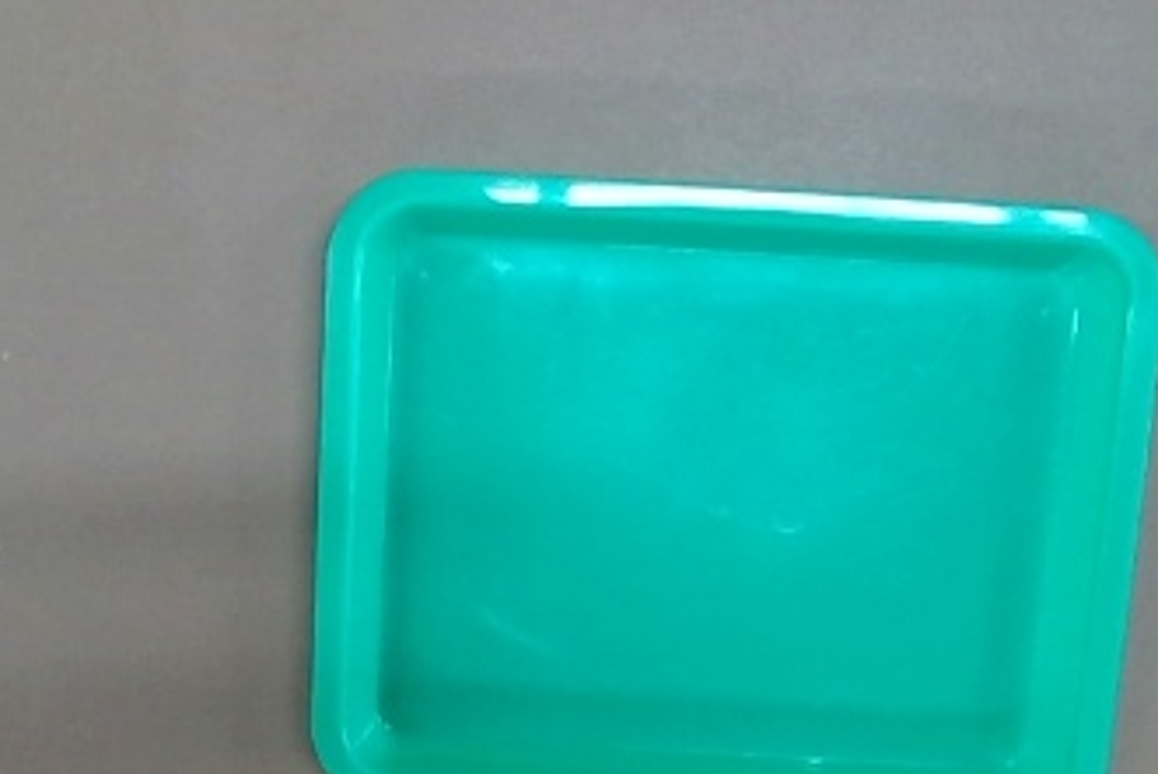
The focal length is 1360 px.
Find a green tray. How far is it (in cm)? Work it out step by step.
Pixel: (729, 499)
Opposite edges: (318, 484), (1135, 534)
Span in pixels = √((1135 - 318)² + (534 - 484)²) = 819 px
Actual span ≈ 33.1 cm
Depth = focal length × actual span / span in pixels = 1360 × 33.1 / 819 = 55.0 cm
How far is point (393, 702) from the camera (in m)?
0.588
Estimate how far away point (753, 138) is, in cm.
54.8
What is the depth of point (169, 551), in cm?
58.0
